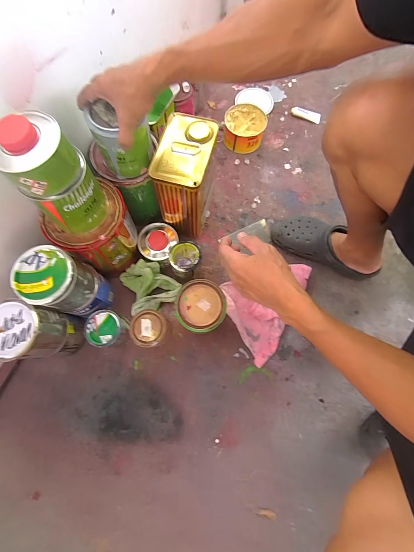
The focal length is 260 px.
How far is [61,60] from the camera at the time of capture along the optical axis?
0.423m

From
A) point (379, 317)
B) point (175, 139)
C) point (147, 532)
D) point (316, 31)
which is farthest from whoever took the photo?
point (379, 317)

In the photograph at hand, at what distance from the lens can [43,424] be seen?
23.62 inches

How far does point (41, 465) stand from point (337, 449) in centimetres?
63.7

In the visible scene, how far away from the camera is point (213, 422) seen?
617 mm

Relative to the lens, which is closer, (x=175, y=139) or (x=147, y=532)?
(x=175, y=139)

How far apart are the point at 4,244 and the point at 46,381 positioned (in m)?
0.332

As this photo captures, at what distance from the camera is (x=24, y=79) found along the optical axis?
14.97 inches

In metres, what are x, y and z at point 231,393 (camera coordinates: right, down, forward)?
(0.054, 0.264, 0.629)

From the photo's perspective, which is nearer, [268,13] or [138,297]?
[268,13]

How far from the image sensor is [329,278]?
70.1 cm

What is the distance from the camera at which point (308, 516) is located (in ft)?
1.914

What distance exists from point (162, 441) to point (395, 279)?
700 mm

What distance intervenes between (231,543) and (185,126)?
0.835 meters

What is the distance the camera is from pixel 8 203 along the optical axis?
1.458 ft

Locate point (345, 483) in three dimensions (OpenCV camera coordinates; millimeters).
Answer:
(290, 432, 603)

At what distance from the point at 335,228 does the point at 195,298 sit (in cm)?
39.3

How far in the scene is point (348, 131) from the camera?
303 millimetres

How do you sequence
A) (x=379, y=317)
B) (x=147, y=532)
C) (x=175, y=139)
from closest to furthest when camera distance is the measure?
(x=175, y=139), (x=147, y=532), (x=379, y=317)

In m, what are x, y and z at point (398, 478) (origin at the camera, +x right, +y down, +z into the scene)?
(0.235, 0.247, 0.355)

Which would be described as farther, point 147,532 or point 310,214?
point 310,214

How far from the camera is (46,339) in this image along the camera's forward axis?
488 mm

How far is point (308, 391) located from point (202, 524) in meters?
0.345
